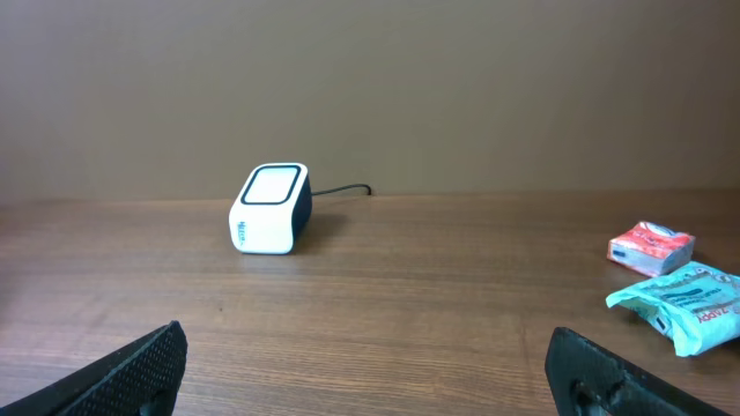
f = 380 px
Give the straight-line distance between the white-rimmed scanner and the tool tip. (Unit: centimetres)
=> 41cm
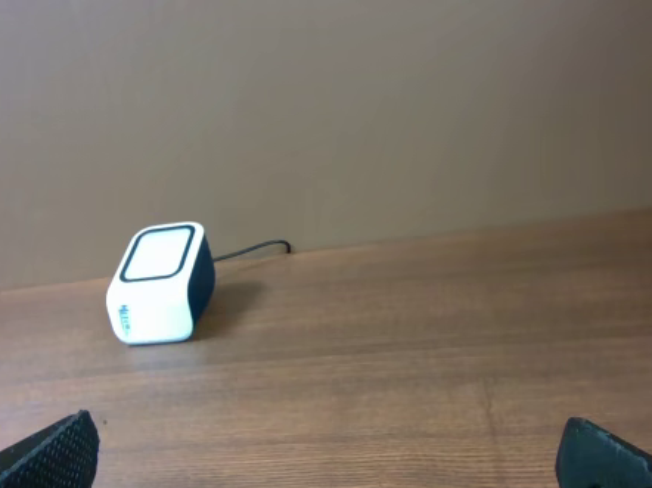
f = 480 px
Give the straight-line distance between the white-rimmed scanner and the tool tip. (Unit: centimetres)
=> 42cm
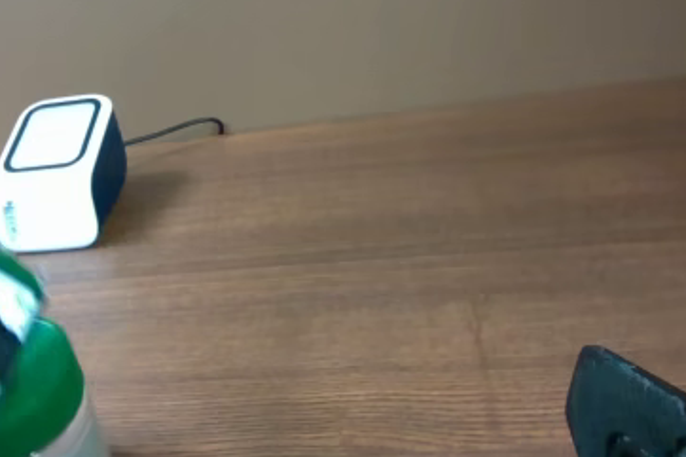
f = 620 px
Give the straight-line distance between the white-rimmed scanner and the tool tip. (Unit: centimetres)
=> 42cm
